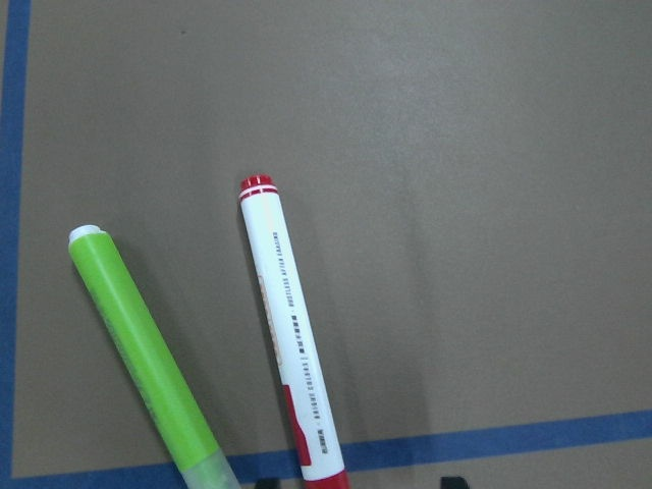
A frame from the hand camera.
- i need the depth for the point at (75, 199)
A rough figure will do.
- 8 inches
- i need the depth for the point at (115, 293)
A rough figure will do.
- 7 inches
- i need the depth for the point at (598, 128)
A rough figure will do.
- 8 inches
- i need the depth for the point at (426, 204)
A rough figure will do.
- 8 inches
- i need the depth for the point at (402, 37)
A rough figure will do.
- 9 inches
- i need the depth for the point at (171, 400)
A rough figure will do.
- 6 inches
